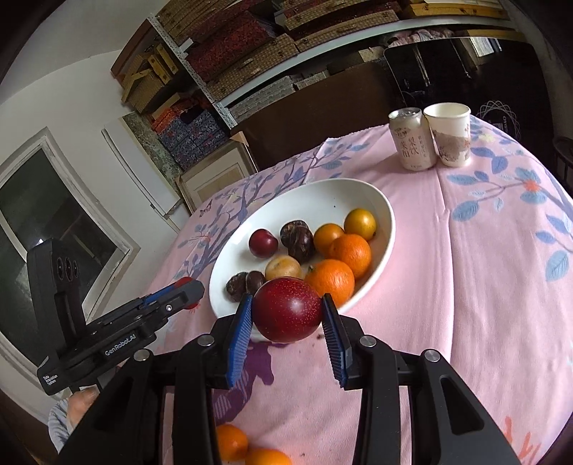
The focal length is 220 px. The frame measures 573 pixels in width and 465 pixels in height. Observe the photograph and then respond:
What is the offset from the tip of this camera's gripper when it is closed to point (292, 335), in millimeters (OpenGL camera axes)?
(1, -11, 22)

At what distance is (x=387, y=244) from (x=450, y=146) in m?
0.19

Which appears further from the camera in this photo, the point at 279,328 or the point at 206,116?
the point at 206,116

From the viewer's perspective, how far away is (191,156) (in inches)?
55.04

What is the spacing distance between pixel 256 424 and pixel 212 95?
1.37 metres

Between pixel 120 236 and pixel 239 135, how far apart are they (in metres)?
0.99

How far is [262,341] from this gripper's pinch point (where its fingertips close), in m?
0.12

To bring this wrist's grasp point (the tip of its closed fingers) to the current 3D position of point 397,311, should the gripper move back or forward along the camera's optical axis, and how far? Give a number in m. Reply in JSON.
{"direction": "forward", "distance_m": 0.046}

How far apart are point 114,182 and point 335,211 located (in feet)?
4.71

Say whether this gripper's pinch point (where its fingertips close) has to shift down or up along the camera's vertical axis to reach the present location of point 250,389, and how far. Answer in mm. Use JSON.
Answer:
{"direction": "down", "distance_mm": 113}

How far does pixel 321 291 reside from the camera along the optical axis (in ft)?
0.54

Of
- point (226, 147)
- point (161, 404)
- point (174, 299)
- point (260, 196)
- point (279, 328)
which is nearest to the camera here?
point (161, 404)

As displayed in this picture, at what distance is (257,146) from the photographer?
1.15 metres

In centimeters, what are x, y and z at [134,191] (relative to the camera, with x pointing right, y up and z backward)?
(-102.2, 35.1, -118.4)

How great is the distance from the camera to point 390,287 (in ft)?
0.64

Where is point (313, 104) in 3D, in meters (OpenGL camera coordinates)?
(0.127, 0.685, -0.923)

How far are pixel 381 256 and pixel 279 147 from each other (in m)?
1.09

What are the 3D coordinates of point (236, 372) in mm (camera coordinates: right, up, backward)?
(-19, -49, -72)

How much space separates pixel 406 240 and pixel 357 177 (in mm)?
176

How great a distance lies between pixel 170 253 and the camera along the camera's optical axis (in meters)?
0.56

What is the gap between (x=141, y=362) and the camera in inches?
2.29

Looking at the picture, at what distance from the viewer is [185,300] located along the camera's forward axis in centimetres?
16.8

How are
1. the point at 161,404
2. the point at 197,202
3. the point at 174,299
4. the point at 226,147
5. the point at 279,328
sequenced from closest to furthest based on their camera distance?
the point at 161,404, the point at 279,328, the point at 174,299, the point at 226,147, the point at 197,202

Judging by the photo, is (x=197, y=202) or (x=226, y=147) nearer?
(x=226, y=147)

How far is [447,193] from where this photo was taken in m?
0.22

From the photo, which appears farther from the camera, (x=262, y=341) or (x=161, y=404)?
(x=262, y=341)

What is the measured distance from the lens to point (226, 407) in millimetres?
183
